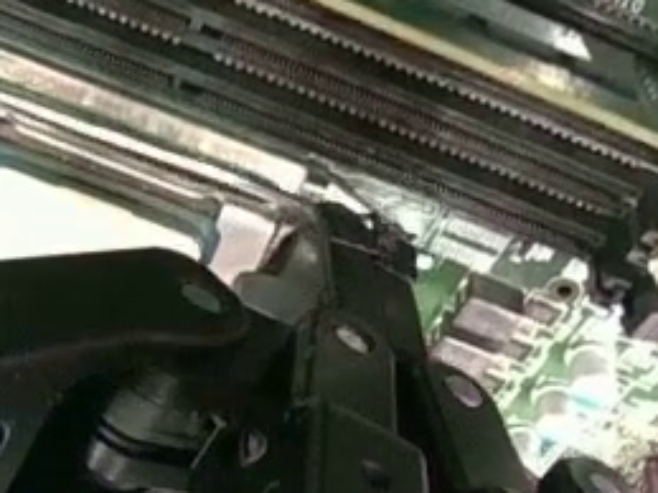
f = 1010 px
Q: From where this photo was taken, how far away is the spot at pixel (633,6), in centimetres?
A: Around 14.2 centimetres.
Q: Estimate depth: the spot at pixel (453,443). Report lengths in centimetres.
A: Around 11.3 centimetres.
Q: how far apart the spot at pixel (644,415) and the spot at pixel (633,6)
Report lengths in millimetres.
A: Around 84 millimetres.
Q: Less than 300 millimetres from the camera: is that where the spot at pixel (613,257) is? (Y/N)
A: Y.
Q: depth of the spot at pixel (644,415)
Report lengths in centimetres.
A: Around 19.2 centimetres.
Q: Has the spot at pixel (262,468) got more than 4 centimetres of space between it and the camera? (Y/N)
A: Y.
